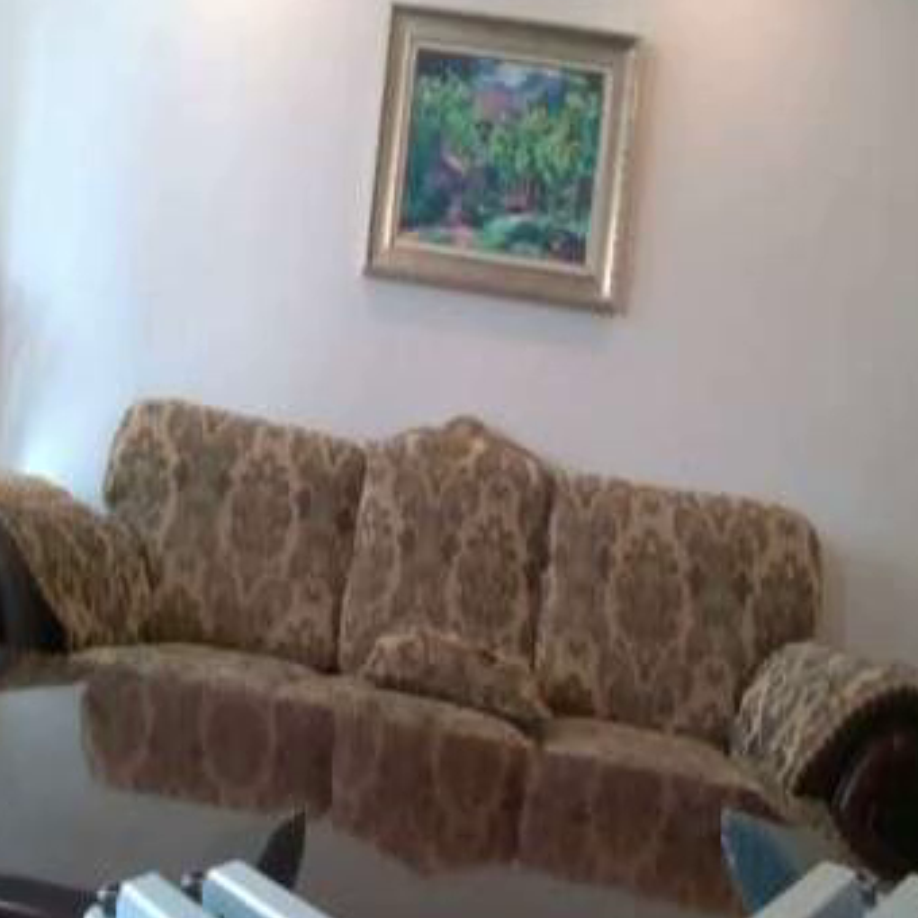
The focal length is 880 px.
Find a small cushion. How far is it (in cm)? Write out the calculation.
Location: (427, 662)
Edges: (374, 647), (538, 695)
Size in pixels = sqrt((538 - 374)**2 + (695 - 647)**2) = 171 px
Real size ~ 38.2 cm
Depth = focal length * real size / size in pixels = 880 * 38.2 / 171 = 196.6 cm
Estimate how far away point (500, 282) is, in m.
2.783
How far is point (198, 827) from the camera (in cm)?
82.8
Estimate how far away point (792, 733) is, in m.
1.852
